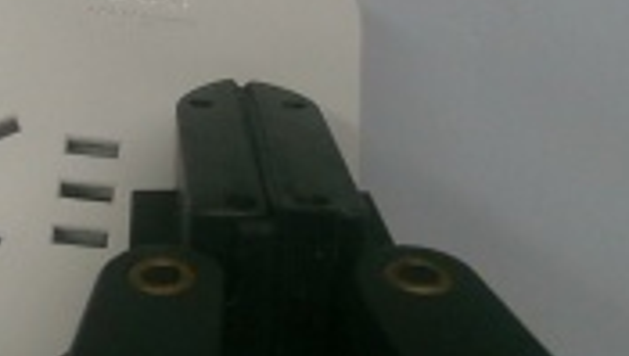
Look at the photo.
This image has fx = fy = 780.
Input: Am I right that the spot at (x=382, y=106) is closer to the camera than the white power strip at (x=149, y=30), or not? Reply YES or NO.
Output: NO
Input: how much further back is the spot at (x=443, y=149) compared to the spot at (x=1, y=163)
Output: ~5.2 centimetres
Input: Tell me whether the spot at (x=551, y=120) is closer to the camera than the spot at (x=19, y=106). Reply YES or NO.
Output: NO
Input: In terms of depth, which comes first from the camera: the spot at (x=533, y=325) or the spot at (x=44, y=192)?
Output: the spot at (x=44, y=192)
